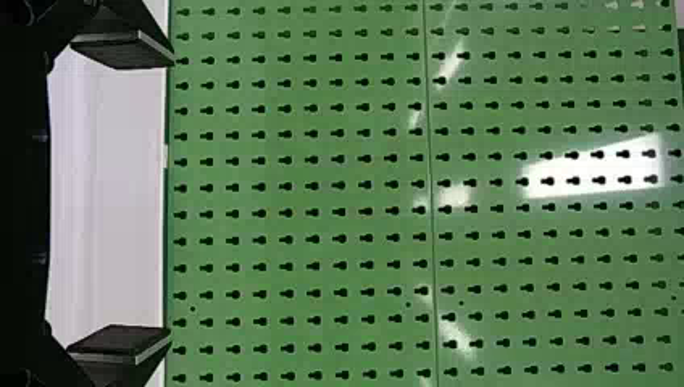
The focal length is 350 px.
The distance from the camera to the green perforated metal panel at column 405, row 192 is 67.4 cm.
